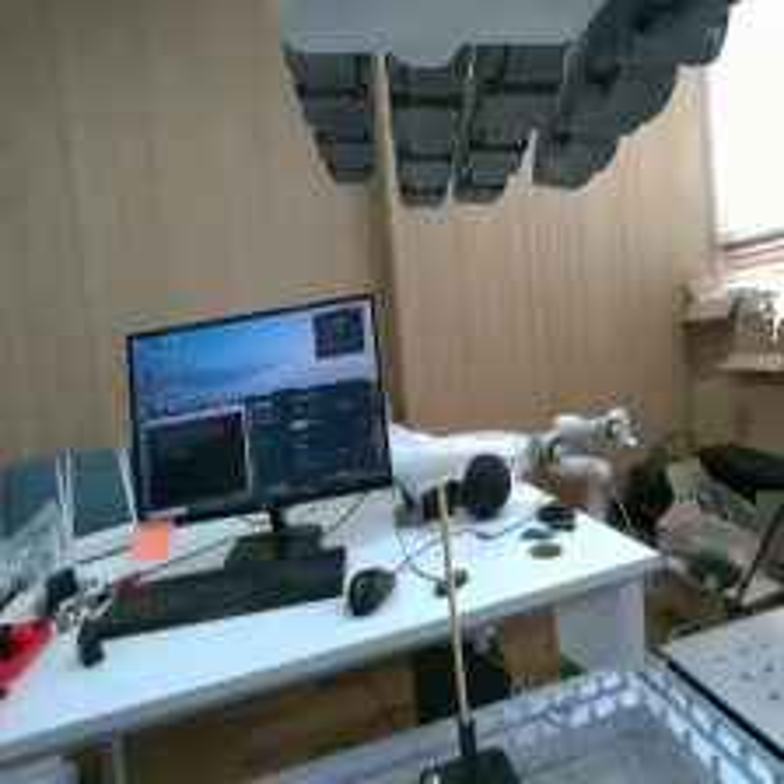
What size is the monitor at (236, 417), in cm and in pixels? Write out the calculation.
True size ≈ 53.4 cm
Opposite edges: (135, 429), (382, 401)
Apparent size = √((382 − 135)² + (429 − 401)²) = 249 px
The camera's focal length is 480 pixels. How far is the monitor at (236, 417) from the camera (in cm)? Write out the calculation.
Depth = focal length × true size ÷ apparent size = 480 × 53.4 ÷ 249 = 102.9 cm
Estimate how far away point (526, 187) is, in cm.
286.7
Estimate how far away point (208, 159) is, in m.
2.763
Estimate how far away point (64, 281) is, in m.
2.626
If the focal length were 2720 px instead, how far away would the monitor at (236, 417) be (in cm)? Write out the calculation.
Depth = focal length × true size ÷ apparent size = 2720 × 53.4 ÷ 249 = 583.3 cm
